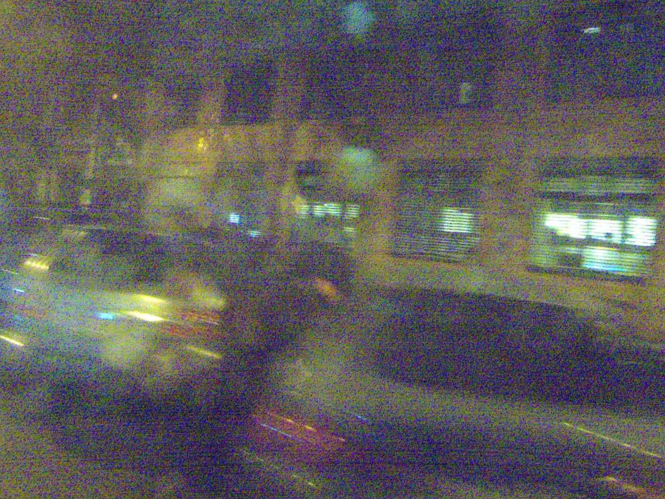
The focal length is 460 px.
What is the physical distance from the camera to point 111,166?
68.8 feet

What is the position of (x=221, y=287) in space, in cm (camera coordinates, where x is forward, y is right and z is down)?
(350, -82, 27)

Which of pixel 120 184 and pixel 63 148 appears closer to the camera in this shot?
pixel 120 184

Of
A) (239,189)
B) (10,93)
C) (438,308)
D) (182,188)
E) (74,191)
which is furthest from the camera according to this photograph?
(74,191)

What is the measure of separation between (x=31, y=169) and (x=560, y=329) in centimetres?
2815

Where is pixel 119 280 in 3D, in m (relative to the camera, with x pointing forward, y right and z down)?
(3.41, -1.52, 0.22)

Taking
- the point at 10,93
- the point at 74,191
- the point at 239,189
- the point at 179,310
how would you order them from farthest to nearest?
1. the point at 74,191
2. the point at 239,189
3. the point at 10,93
4. the point at 179,310

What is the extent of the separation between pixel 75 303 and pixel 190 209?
1809 cm

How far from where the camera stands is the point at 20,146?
75.1 feet

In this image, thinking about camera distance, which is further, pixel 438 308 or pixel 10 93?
pixel 10 93

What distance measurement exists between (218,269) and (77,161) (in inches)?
851

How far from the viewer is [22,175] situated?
2469 centimetres

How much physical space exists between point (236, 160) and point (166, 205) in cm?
403

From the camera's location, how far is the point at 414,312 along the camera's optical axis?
2093 mm

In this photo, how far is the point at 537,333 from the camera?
191 cm

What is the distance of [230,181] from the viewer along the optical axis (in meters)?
16.4

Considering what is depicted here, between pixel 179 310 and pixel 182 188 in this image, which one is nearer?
pixel 179 310

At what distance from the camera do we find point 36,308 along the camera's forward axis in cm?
350

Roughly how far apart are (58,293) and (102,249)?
3.08ft

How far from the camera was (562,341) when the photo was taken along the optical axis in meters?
1.77

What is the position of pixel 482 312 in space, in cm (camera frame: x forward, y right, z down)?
(205, 68, 27)

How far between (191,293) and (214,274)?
0.76 ft

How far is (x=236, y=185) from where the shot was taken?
1627cm
